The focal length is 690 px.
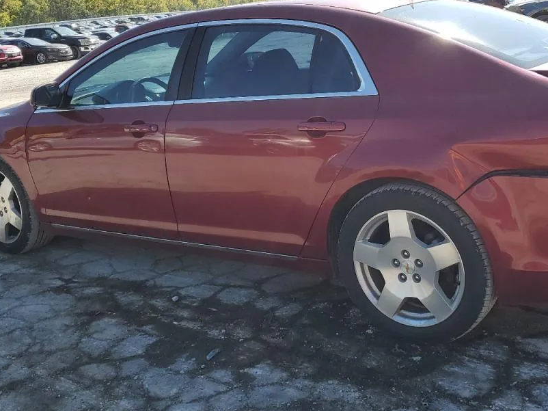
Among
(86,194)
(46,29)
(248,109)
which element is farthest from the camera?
(46,29)

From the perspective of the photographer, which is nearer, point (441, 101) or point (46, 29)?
point (441, 101)

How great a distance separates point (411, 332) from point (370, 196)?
2.09ft

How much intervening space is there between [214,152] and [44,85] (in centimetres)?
148

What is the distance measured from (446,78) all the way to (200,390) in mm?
1686

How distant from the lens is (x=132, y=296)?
13.4ft

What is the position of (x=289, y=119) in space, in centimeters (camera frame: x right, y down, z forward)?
(7, -41, 325)

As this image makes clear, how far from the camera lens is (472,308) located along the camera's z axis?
114 inches

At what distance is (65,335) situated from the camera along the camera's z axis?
367cm

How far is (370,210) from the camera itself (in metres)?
3.04

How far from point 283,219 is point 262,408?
3.13 ft

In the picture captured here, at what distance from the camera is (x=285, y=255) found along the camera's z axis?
3.48m

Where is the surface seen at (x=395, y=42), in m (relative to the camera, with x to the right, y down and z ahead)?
(0.55, -0.73, 3.05)

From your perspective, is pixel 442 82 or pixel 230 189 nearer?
pixel 442 82

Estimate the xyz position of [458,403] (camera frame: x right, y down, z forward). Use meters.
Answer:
(0.71, 0.76, 2.66)

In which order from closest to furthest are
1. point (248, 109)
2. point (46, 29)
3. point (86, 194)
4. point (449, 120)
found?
point (449, 120)
point (248, 109)
point (86, 194)
point (46, 29)

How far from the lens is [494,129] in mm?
2705

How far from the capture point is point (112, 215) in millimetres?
4184

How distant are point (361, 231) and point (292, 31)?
1056mm

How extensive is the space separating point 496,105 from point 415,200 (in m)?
0.51

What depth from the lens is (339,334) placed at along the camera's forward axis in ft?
10.9

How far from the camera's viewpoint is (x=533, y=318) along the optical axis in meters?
3.28

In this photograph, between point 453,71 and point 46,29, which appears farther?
point 46,29
